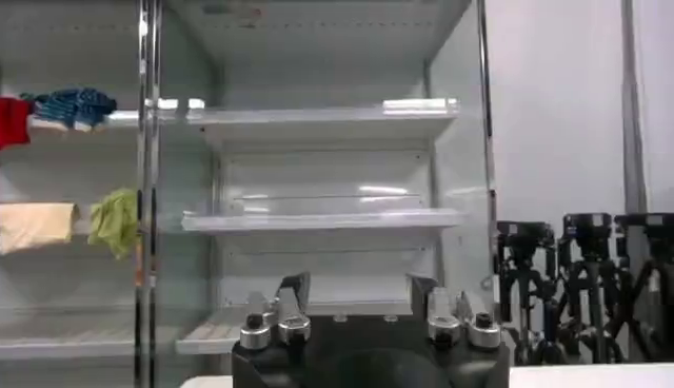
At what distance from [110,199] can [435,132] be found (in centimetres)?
112.8

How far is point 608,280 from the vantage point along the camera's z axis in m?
1.27

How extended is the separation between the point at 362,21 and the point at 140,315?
3.792 feet

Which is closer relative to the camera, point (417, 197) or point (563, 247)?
point (563, 247)

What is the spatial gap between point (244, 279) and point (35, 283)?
857 millimetres

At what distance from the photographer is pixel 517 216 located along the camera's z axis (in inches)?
65.32

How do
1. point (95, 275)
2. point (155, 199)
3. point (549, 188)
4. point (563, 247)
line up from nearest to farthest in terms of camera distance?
point (155, 199)
point (563, 247)
point (95, 275)
point (549, 188)

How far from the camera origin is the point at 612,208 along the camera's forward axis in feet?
5.67

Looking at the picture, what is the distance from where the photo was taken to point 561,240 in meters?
1.21

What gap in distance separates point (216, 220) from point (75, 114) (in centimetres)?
55.9

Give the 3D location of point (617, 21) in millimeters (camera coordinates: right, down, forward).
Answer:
(1411, -892, 1744)

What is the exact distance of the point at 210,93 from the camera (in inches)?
55.51

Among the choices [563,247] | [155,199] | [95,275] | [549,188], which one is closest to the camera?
[155,199]

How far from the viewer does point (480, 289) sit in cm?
105.2

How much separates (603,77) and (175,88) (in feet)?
6.49

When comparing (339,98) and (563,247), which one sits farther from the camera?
(339,98)

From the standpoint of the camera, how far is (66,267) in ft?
4.63

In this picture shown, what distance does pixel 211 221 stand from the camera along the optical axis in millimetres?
1060

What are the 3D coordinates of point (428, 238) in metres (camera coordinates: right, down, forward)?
(0.370, 0.166, 1.431)

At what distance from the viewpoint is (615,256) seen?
4.706 ft

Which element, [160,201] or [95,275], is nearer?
[160,201]

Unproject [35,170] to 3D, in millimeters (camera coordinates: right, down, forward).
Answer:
(-1263, -117, 1437)

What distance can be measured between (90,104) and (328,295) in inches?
41.77
